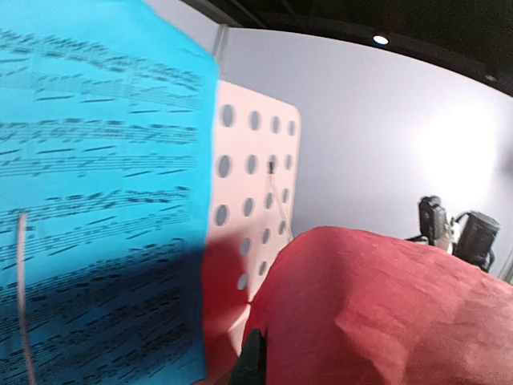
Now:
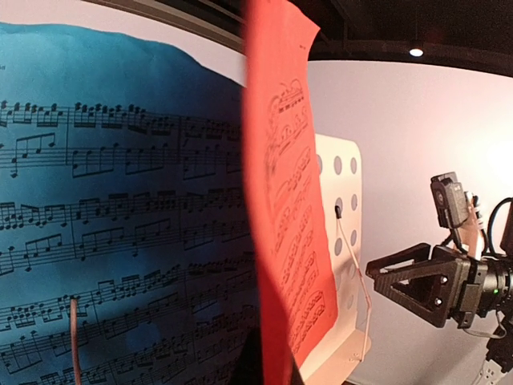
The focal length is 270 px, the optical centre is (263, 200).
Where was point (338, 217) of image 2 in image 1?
[271, 173]
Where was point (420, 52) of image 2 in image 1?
[385, 40]
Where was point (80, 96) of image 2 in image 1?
[50, 29]
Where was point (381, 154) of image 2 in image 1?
[325, 127]
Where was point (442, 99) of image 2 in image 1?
[393, 84]
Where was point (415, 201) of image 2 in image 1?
[353, 176]
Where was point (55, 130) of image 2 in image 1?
[24, 56]
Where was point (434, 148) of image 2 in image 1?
[378, 129]
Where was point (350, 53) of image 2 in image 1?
[314, 29]
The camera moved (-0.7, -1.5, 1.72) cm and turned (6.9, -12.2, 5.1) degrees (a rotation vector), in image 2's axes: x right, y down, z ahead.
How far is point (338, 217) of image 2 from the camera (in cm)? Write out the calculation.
Match in image 1: (271, 173)
Lens distortion: small
Without the rotation = (271, 173) rotated by (-6.9, 12.2, -5.1) degrees = (329, 202)
Parallax in y = 202 - 217 = -15 px
Pixels from centre = 202 - 200 = 2 px
Depth = (focal length · move down - pixels from centre · move ahead) / parallax = (270 · (-1.5) - 2 · 1.72) / (-15) = (-405 - 3.44) / (-15) = -408.44 / (-15) = 27.2 cm
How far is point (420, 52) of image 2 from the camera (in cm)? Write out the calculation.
Match in image 1: (385, 40)
Lens distortion: too large to triangulate
Depth by eye ≈ 212.2 cm
